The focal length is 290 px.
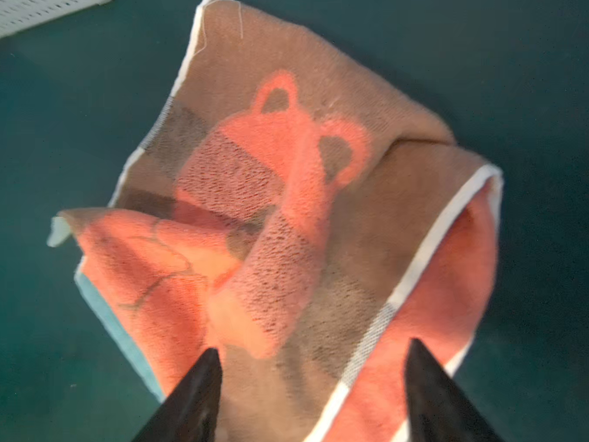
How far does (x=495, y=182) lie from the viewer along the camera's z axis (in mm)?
136

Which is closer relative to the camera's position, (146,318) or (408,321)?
(408,321)

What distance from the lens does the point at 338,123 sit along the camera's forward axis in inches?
5.93

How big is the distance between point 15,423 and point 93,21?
353 mm

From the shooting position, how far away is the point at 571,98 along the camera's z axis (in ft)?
0.46

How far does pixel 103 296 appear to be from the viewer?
0.665ft

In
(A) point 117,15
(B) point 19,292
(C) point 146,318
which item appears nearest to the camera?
(C) point 146,318

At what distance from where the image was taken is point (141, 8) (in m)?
0.25

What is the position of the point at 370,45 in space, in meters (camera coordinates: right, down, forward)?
(0.047, -0.103, 0.176)

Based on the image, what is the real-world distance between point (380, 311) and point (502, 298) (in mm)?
60

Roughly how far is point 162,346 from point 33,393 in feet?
0.60

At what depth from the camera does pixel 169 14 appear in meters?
0.24

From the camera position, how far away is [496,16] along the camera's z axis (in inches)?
5.96

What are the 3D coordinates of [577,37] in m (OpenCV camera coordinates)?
(0.143, -0.087, 0.138)

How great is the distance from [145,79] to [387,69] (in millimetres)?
200

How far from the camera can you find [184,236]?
0.620ft

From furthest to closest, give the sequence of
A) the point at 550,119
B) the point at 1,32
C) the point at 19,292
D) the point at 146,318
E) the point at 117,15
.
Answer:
the point at 1,32
the point at 19,292
the point at 117,15
the point at 146,318
the point at 550,119

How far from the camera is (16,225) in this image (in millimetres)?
299

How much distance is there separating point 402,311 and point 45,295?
0.31 metres

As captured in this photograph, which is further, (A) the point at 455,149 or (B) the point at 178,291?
(B) the point at 178,291

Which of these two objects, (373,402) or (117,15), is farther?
(117,15)

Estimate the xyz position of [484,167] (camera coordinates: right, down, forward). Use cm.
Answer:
(8.8, -2.4, 13.2)

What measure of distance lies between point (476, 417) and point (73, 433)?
1.012 feet
